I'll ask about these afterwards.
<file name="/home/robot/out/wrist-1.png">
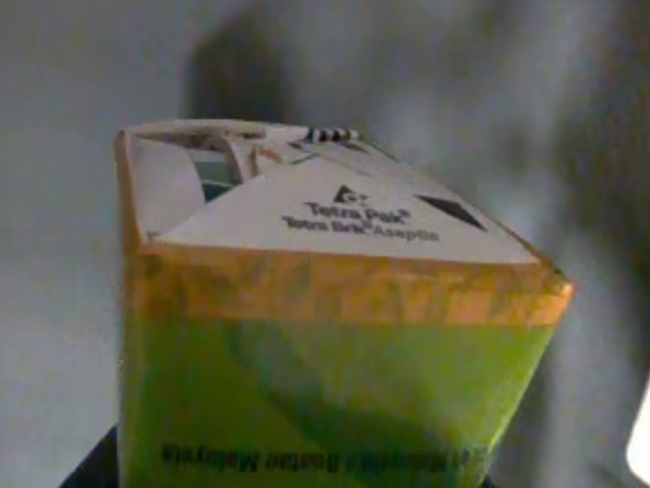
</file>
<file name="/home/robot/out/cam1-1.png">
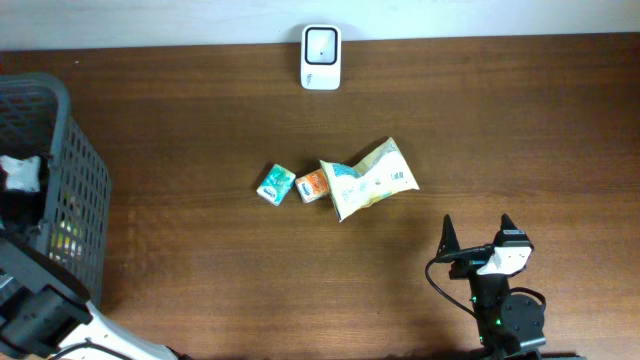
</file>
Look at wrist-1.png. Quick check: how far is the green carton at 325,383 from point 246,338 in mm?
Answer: 8 millimeters
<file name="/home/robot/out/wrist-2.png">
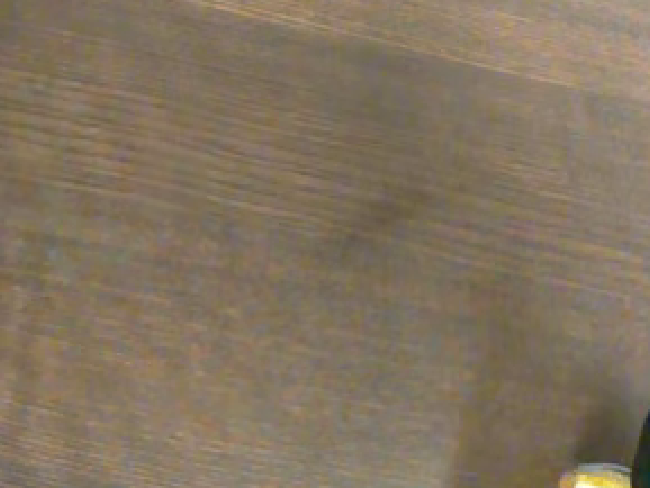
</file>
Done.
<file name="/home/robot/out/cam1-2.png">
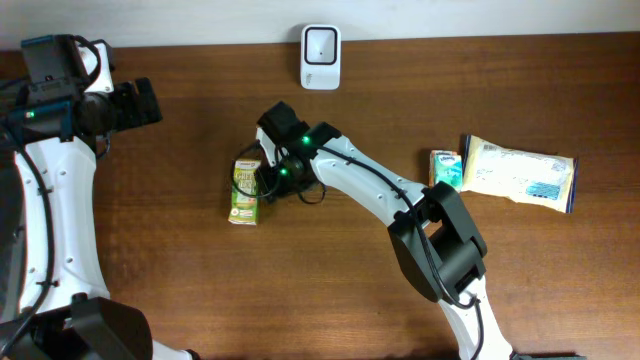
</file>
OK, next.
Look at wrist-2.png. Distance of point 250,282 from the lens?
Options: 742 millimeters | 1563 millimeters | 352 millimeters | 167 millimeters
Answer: 352 millimeters
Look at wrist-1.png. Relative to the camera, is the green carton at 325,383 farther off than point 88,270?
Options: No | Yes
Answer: No
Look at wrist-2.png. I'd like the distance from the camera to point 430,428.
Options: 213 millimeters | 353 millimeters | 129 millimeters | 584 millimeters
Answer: 353 millimeters
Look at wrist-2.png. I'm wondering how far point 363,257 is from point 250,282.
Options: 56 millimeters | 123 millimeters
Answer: 56 millimeters
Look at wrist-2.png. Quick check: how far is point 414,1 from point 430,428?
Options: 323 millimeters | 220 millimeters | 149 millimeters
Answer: 220 millimeters
